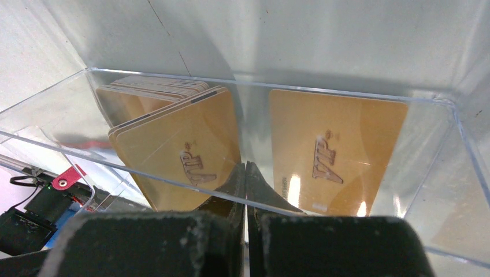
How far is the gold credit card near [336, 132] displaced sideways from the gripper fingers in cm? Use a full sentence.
To line the gripper up with the gold credit card near [336, 132], it needs to move 4.0 cm to the right.
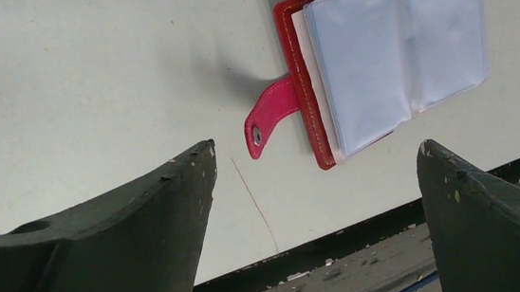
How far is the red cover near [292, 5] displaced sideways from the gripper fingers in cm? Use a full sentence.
To line the gripper up with the red cover near [292, 5], it needs to move 1.2 cm to the left.
